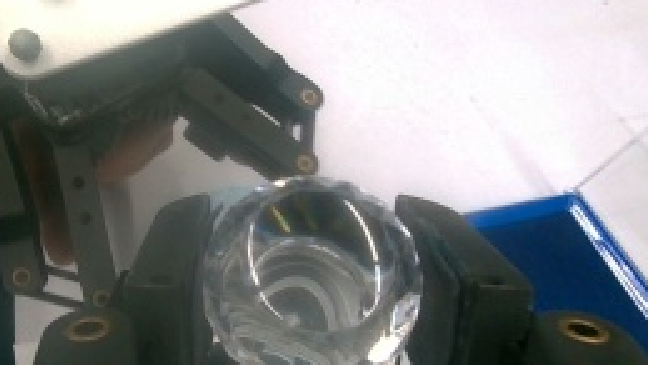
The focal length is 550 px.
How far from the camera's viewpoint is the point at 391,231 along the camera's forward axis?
90 millimetres

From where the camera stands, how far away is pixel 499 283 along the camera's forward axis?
0.259ft

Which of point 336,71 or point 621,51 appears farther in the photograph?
point 621,51

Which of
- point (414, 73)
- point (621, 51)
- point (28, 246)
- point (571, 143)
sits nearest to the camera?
point (28, 246)

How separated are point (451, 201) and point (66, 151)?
0.197m

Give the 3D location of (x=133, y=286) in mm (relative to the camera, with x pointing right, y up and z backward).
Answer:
(-27, -15, -73)

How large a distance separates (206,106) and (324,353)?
0.341ft

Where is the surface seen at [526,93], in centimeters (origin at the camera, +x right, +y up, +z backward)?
(12.2, 5.3, -35.3)

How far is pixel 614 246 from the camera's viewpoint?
262 millimetres

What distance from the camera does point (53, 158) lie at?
163mm

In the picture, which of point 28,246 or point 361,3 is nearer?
point 28,246

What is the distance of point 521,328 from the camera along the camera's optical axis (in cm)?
7.8

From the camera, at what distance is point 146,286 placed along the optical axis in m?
0.073

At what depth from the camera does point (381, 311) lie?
3.34 inches

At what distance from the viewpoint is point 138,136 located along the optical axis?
188 millimetres

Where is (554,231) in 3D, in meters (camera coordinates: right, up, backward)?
(0.106, -0.023, -0.266)

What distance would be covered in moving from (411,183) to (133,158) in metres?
0.149

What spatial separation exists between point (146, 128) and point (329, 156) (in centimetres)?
12.8

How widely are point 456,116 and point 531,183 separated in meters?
0.058

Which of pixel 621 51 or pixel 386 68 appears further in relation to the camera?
pixel 621 51

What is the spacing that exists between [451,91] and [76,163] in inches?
9.80

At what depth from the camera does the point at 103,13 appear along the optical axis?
0.340 ft

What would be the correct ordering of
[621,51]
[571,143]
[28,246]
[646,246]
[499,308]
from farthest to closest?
[621,51], [571,143], [646,246], [28,246], [499,308]
